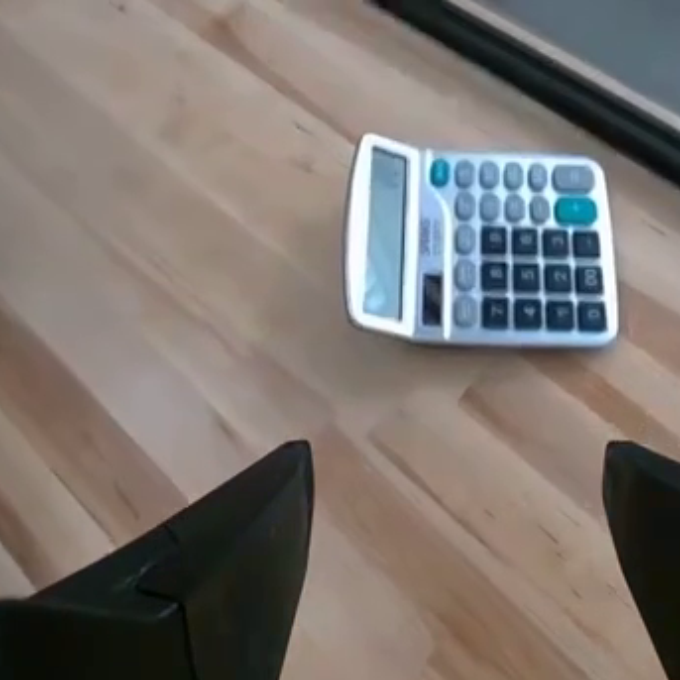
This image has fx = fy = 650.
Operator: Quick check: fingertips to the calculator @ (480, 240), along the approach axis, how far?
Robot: 25.8 centimeters
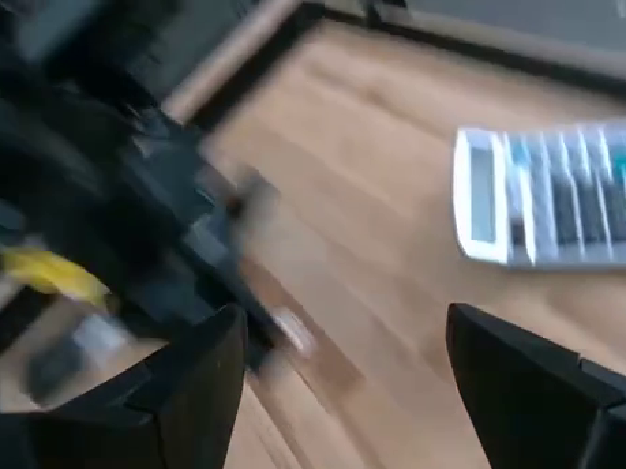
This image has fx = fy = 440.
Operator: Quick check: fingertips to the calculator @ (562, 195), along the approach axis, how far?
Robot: 23.6 centimeters
